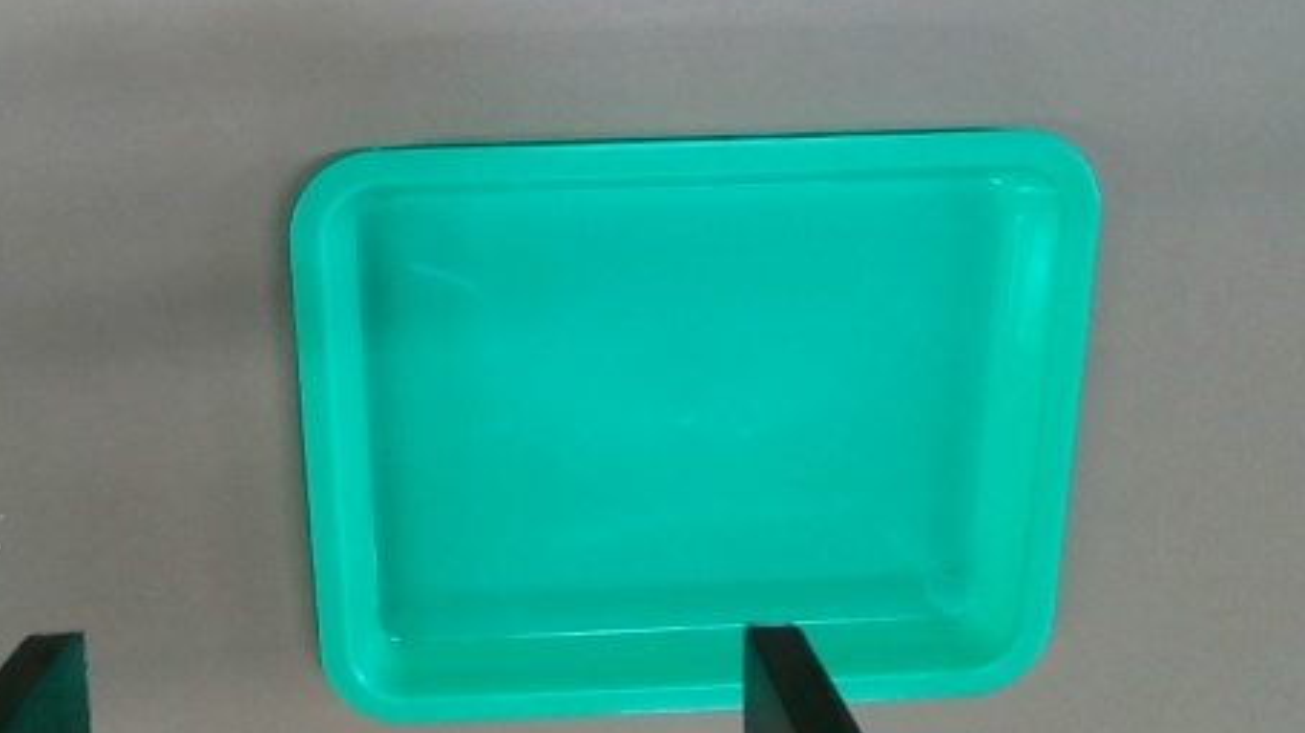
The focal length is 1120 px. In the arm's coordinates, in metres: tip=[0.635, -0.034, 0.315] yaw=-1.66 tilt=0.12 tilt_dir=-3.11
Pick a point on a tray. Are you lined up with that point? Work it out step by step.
Tray: at (645, 398)
Spot straight below the gripper: (445, 209)
Offset right in the image ~ 0.086 m
Offset up in the image ~ -0.088 m
Image right, in the arm's axes = (cos(yaw), sin(yaw)) = (cos(-1.66), sin(-1.66)) = (-0.089, -0.996)
Image up, in the arm's axes = (-sin(yaw), cos(yaw)) = (0.996, -0.089)
Move = offset right * image right + offset up * image up = 0.086 * (-0.089, -0.996) + (-0.088) * (0.996, -0.089) = (-0.095, -0.078) m
Target = tip + move = (0.635, -0.034) + (-0.095, -0.078) = (0.540, -0.112) m
Distance to move = sqrt((-0.095)**2 + (-0.078)**2) = 0.123 m
Lined up (within 0.02 m)? 0.123 >= 0.02, so no
